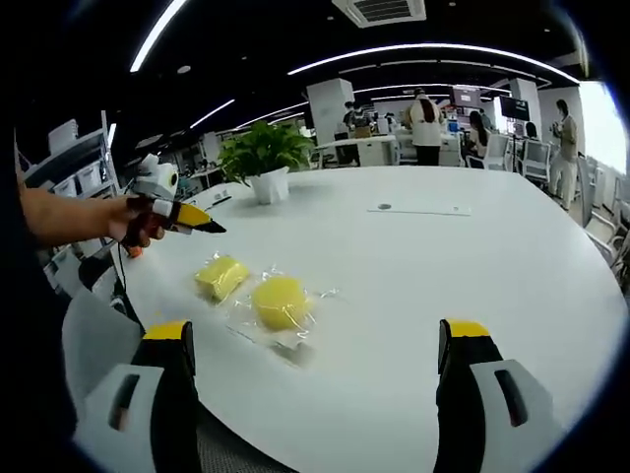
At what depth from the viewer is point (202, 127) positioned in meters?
4.95

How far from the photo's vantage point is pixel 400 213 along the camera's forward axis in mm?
519

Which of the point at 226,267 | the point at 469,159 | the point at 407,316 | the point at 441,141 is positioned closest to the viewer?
the point at 407,316

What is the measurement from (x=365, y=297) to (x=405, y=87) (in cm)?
687.8

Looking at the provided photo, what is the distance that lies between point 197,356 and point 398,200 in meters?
0.63

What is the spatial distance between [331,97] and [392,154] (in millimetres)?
3105

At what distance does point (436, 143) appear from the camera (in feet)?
6.81

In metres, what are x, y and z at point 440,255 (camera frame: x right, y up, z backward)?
(0.229, -0.043, -0.335)

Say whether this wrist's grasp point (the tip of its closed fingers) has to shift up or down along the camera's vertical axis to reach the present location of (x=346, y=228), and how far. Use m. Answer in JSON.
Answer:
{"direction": "up", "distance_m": 0.067}

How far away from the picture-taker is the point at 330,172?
1.11 metres

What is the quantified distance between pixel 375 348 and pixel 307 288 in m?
0.16

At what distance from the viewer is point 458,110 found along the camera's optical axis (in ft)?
7.36

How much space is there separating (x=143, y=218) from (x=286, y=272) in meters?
0.29

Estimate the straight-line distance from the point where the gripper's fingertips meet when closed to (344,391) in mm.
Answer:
126

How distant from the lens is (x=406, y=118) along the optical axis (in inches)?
87.69

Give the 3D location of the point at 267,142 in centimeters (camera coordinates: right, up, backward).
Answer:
(-17.9, 32.5, -68.3)

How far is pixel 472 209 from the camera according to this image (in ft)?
1.49

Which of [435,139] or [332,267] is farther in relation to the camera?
[435,139]

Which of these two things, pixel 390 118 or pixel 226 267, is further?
pixel 390 118

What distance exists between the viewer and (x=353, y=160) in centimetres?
371.6

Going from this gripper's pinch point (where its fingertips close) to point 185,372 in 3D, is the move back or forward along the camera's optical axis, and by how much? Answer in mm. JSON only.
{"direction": "back", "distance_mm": 72}

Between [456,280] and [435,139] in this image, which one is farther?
[435,139]

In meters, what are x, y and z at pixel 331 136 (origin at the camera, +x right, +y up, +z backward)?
(0.395, 2.644, -5.272)

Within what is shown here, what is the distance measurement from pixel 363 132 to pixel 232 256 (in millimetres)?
4028

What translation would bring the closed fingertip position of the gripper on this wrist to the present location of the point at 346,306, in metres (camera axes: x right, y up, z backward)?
(0.031, -0.053, -0.161)

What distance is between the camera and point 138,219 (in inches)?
9.76

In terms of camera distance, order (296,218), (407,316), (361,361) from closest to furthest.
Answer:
(361,361) → (407,316) → (296,218)
